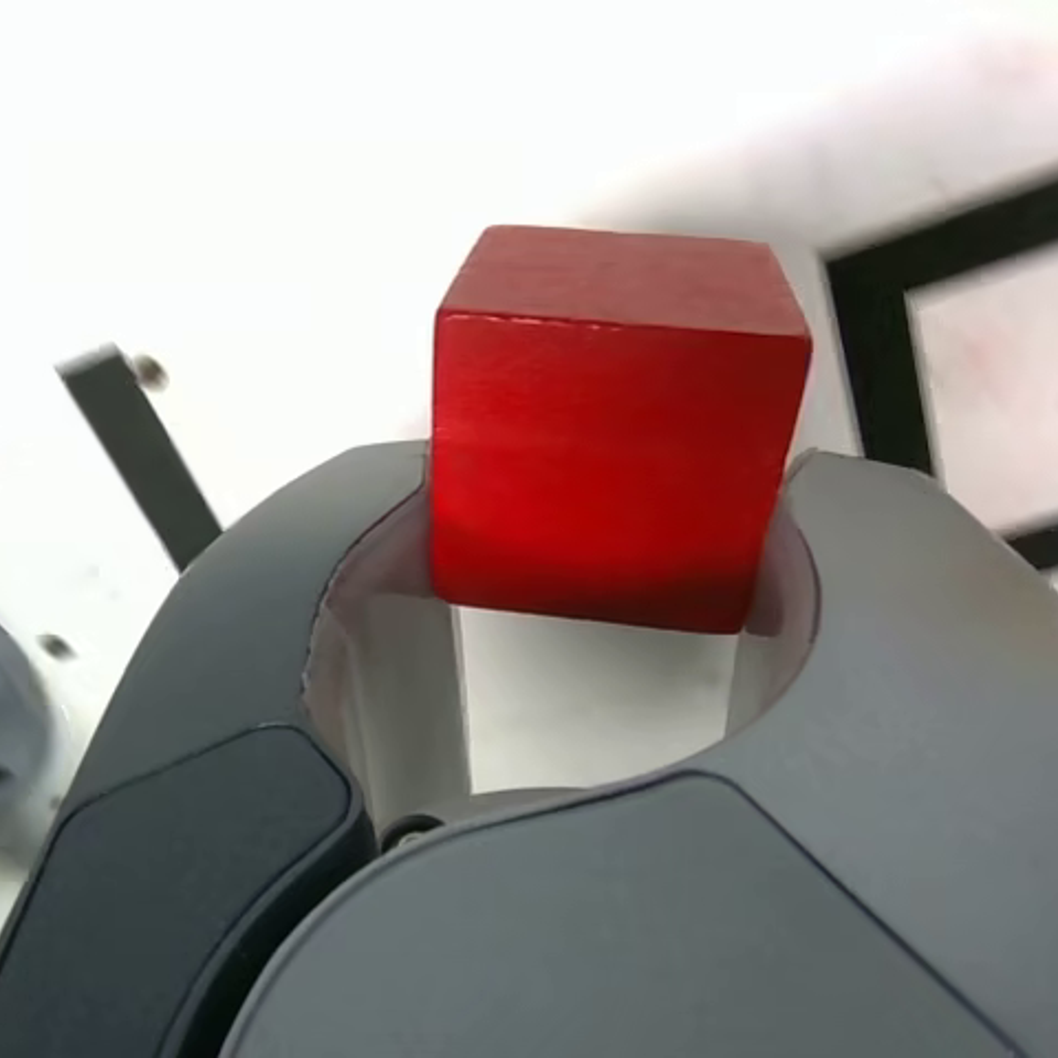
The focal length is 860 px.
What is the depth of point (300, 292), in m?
0.21
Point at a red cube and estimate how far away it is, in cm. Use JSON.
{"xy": [613, 430], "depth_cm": 9.5}
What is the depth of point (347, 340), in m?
0.22
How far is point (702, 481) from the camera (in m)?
0.10
